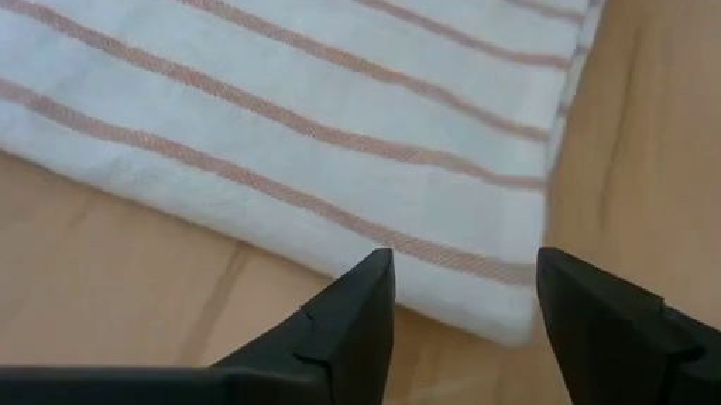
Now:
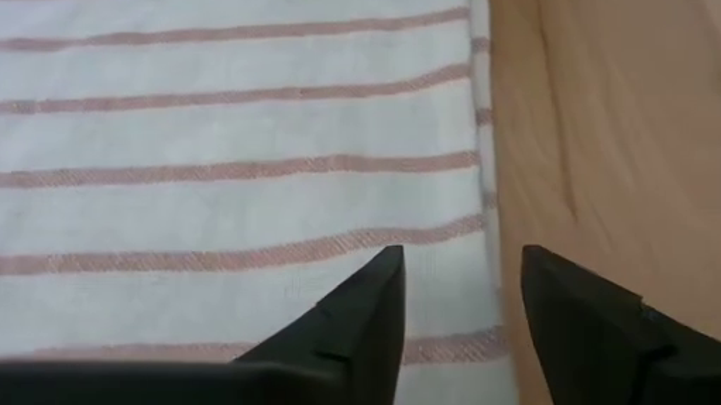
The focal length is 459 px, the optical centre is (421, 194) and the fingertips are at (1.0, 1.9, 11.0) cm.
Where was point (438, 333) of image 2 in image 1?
[481, 252]
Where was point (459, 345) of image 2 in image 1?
[496, 267]
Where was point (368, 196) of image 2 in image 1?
[454, 130]
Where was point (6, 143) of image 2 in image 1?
out of view
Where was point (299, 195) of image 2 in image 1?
[396, 103]
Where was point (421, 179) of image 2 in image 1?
[499, 135]
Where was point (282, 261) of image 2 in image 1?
[366, 150]
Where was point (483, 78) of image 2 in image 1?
[574, 79]
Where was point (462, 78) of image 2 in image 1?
[561, 69]
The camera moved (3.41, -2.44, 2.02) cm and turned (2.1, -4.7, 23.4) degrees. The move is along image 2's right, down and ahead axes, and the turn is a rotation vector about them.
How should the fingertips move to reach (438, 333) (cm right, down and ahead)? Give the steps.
Same point in image 1: (481, 252)
Lens distortion: small
Corrected for the turn = (481, 252) rotated by (-2.1, 4.7, -23.4) degrees = (541, 233)
Shift in x = 541 - 438 = 103 px
Pixels from centre = 541 - 421 = 120 px
Depth = (focal length * move right - pixels from centre * move ahead) / shift = (459 * 3.41 - 120 * 2.02) / 103 = (1565.19 - 242.4) / 103 = 1322.79 / 103 = 12.8 cm
Right of the camera = (x - centre x) * depth / focal length = (438 - 421) * 12.8 / 459 = 0.5 cm
Down from the camera = (y - centre y) * depth / focal length = (333 - 194) * 12.8 / 459 = 3.9 cm
From the fingertips = (right, down, depth) - fingertips = (0.5, 3.9, 12.8) - (1.0, 1.9, 11.0) = (-0.5, 2.0, 1.8) cm
Between the fingers? no
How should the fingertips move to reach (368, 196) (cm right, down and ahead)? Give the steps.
Same point in image 1: (454, 130)
Lens distortion: small
Corrected for the turn = (454, 130) rotated by (-2.1, 4.7, -23.4) degrees = (466, 131)
Shift in x = 466 - 368 = 98 px
Pixels from centre = 466 - 421 = 45 px
Depth = (focal length * move right - pixels from centre * move ahead) / shift = (459 * 3.41 - 45 * 2.02) / 98 = (1565.19 - 90.9) / 98 = 1474.29 / 98 = 15.0 cm
Right of the camera = (x - centre x) * depth / focal length = (368 - 421) * 15.0 / 459 = -1.7 cm
Down from the camera = (y - centre y) * depth / focal length = (196 - 194) * 15.0 / 459 = 0.1 cm
From the fingertips = (right, down, depth) - fingertips = (-1.7, 0.1, 15.0) - (1.0, 1.9, 11.0) = (-2.7, -1.8, 4.0) cm
Between the fingers? no
